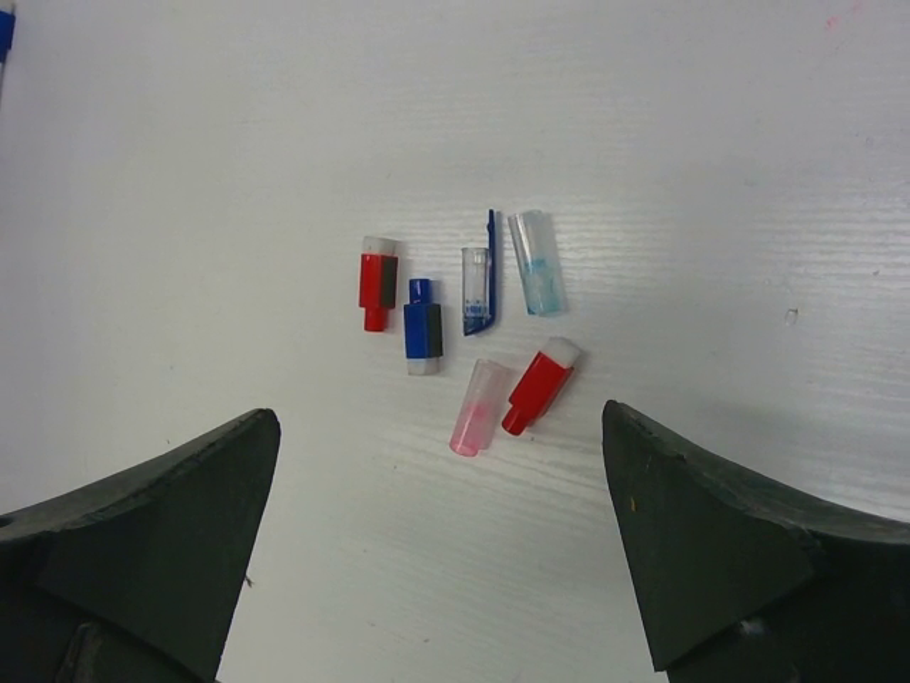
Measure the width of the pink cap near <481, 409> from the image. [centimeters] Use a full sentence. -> The width across the pink cap near <481, 409> works out to 1.5 centimeters.
